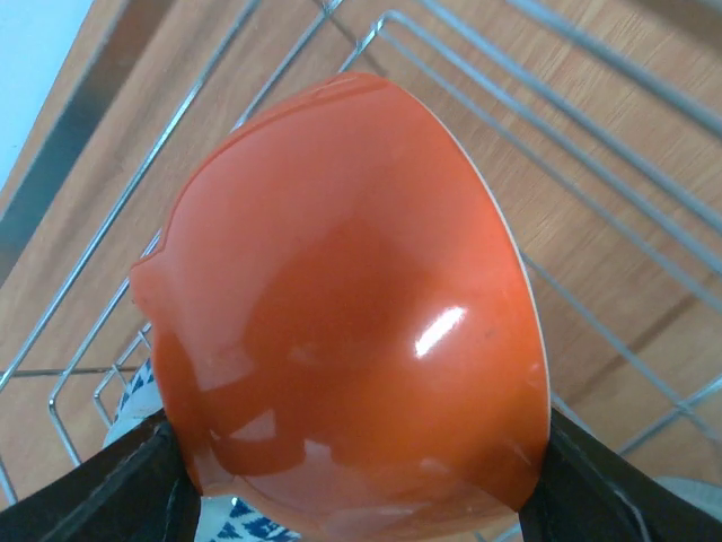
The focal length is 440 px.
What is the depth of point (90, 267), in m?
0.321
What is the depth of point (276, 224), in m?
0.074
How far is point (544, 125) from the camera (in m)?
0.192
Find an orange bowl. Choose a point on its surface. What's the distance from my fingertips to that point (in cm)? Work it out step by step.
Where the fingertips would meet: at (360, 424), depth ≈ 9.5 cm
Orange bowl: at (332, 290), depth ≈ 7.2 cm
Forward = object depth - fingertip depth = 7.2 - 9.5 = -2.3 cm
Right of the fingertips ≈ -0.5 cm
Down from the fingertips ≈ -3.0 cm
Straight-line distance = √(forward² + right² + down²) = √((-2.3)² + (-0.5)² + (-3.0)²) = 3.8 cm
